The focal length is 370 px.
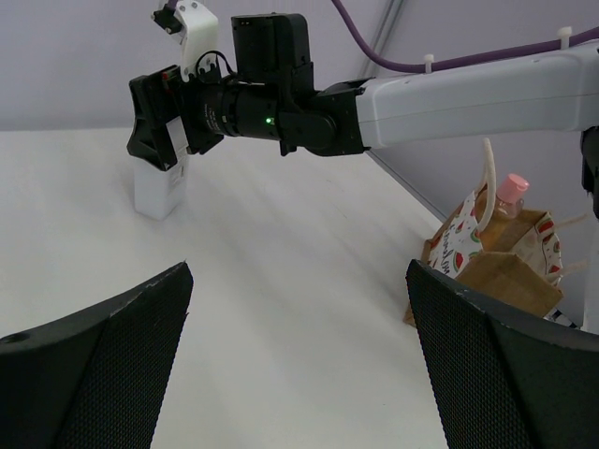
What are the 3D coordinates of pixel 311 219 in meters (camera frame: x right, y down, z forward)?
(0.015, -0.014, 0.635)

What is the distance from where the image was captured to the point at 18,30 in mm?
516

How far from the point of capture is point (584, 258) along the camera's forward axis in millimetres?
656

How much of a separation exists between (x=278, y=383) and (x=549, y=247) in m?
0.42

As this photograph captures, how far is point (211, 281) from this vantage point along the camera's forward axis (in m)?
0.48

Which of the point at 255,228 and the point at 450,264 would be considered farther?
the point at 255,228

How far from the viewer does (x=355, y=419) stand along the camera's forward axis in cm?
40.0

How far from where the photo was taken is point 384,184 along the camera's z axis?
0.80m

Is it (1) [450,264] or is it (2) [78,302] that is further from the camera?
(1) [450,264]

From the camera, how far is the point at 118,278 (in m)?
0.44

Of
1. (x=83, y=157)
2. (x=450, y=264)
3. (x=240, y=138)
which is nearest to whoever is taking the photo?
(x=450, y=264)

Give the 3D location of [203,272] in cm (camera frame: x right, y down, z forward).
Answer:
(-13.2, 6.0, 48.7)

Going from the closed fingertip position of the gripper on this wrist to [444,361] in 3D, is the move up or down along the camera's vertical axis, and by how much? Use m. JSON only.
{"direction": "down", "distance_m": 0.023}

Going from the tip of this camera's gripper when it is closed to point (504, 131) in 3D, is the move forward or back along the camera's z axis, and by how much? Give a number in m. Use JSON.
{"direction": "forward", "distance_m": 0.146}

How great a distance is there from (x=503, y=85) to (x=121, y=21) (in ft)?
1.89

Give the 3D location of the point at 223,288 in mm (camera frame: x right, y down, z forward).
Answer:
(-104, 80, 478)

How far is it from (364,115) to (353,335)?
28.7 centimetres

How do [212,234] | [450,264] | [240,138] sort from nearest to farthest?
[450,264], [212,234], [240,138]

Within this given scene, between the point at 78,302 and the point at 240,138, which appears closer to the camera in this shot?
the point at 78,302

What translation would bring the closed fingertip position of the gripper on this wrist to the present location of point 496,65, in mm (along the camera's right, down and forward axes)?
(149, -141, 126)

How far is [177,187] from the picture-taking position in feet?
1.75

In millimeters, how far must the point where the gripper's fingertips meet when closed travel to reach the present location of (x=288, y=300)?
353

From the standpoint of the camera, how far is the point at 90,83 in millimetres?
612

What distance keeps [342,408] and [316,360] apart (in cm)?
6.0

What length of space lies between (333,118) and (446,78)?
103 millimetres

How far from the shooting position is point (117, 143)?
635 mm

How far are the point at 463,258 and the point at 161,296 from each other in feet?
1.34
